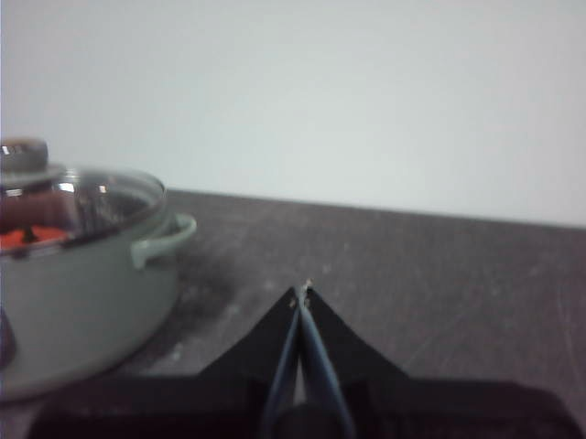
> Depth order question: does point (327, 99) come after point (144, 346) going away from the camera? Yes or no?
yes
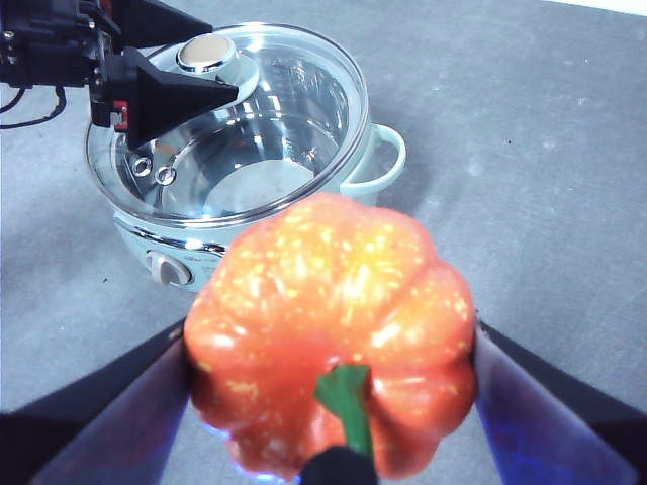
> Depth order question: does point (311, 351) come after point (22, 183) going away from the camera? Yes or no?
no
